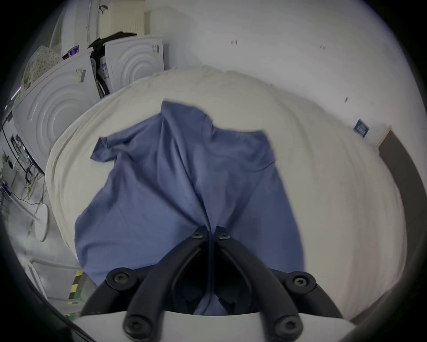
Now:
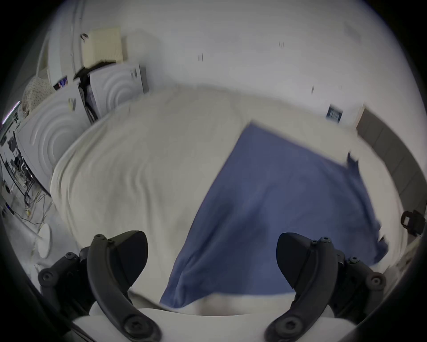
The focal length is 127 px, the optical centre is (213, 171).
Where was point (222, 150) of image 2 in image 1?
[286, 160]
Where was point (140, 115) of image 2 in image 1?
[164, 92]
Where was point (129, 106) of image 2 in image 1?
[149, 82]
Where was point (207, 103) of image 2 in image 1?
[247, 92]
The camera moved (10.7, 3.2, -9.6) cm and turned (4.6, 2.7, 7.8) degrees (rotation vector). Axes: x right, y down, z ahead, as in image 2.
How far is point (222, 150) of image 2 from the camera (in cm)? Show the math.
In image 1: (286, 160)
Lens distortion: too large to triangulate
Depth by eye ≈ 32.9 cm
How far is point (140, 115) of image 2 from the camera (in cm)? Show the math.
In image 1: (164, 92)
Lens distortion: too large to triangulate
Depth by eye ≈ 50.3 cm
